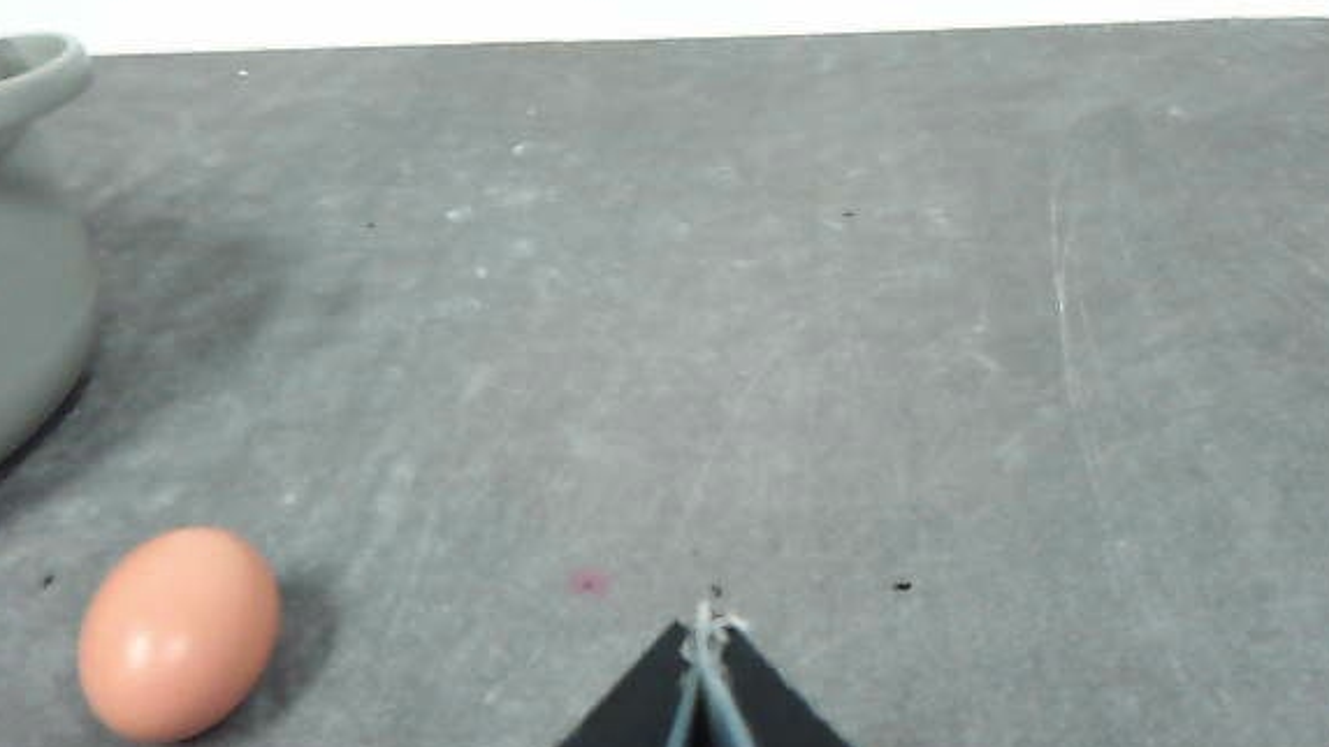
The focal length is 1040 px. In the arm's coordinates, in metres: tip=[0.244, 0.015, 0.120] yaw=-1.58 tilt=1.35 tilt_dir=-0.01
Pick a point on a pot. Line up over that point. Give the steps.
Pot: pixel (1, 284)
Going straight down, the gripper lands: below the image
Error right in the image: about -0.215 m
Error up in the image: about 0.194 m
Image right, in the arm's axes = (cos(yaw), sin(yaw)) = (cos(-1.58), sin(-1.58)) = (-0.009, -1.000)
Image up, in the arm's axes = (-sin(yaw), cos(yaw)) = (1.000, -0.009)
Move = error right * image right + error up * image up = -0.215 * (-0.009, -1.000) + 0.194 * (1.000, -0.009) = (0.196, 0.213) m
New position = tip + move = (0.244, 0.015) + (0.196, 0.213) = (0.440, 0.228) m
Distance to move = sqrt(0.196^2 + 0.213^2) = 0.289 m
Lined up before moving (within 0.02 m)? 0.289 >= 0.02, so no
